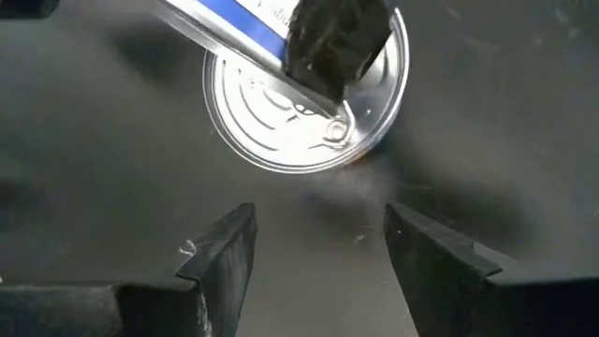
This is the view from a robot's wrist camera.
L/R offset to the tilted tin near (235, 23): Left: 2.5 cm
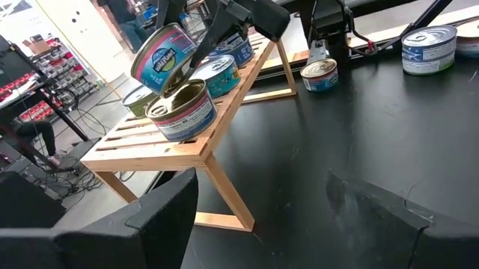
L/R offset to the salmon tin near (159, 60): Left: 10.0 cm
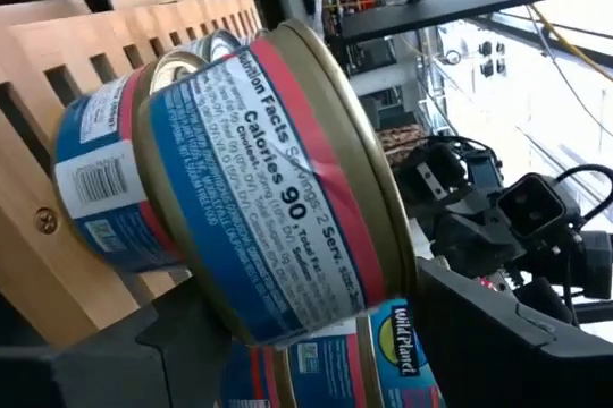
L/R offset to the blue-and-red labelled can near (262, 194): Left: 1.6 cm
